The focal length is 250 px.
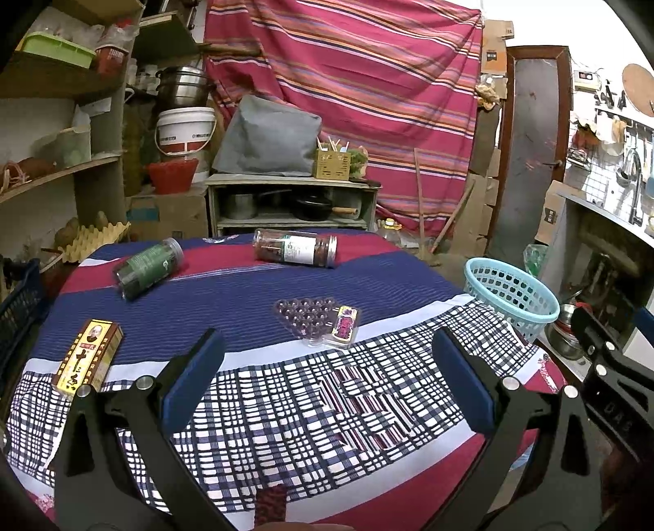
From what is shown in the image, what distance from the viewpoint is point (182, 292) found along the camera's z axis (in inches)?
13.35

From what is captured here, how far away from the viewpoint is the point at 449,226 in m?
1.789

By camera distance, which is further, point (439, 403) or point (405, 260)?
point (405, 260)

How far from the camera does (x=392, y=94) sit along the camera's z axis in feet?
4.223

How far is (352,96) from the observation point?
1.243 metres

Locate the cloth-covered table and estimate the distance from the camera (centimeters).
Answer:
(286, 400), 21.1 centimeters

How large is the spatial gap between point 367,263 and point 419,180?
4.538ft

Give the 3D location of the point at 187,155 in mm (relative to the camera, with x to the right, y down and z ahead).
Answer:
(-638, -483, 961)

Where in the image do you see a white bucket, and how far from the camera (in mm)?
(186, 131), 910 mm

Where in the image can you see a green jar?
[147, 270]

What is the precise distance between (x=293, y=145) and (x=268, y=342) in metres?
0.955

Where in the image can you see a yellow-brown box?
(88,356)

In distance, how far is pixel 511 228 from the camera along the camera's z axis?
4.955ft

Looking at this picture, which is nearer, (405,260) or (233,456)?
(233,456)

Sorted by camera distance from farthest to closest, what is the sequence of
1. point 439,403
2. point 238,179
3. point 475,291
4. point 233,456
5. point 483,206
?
point 483,206, point 238,179, point 475,291, point 439,403, point 233,456

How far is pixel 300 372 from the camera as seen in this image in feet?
0.804

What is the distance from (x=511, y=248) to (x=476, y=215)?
401 millimetres

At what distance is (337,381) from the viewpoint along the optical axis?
9.32 inches

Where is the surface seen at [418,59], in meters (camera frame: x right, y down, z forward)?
(0.583, -1.277, 1.142)

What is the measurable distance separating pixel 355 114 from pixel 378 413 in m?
1.484

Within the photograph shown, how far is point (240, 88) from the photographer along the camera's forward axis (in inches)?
42.76

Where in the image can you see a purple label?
[346, 324]
